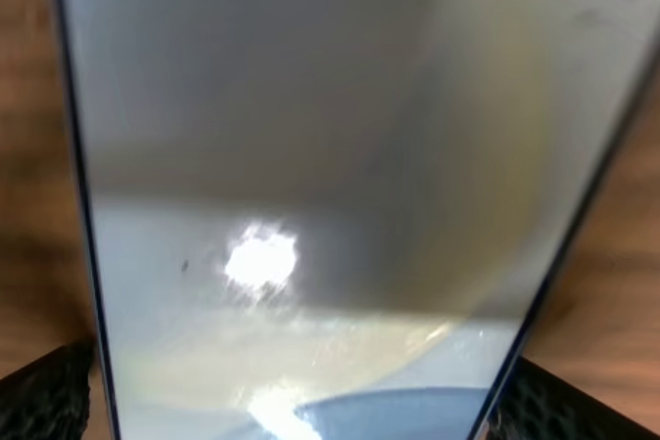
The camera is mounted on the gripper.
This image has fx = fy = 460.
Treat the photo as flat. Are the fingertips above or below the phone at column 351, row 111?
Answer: below
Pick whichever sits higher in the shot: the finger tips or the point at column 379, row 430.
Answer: the finger tips
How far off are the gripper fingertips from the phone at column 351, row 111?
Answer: 5.7 cm
